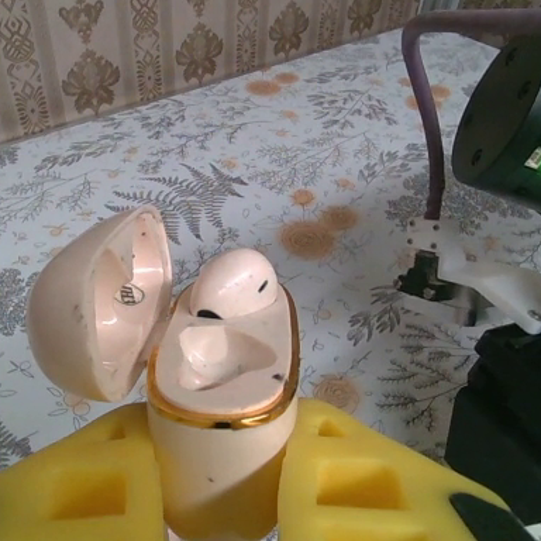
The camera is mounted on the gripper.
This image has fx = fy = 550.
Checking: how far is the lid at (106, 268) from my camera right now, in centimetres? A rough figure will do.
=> Depth: 9 cm.
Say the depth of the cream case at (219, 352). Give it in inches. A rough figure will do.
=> I'd say 3 in.
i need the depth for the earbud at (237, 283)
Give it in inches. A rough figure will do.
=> Maybe 4 in.
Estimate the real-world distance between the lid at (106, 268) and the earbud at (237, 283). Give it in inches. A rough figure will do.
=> 1 in or so.
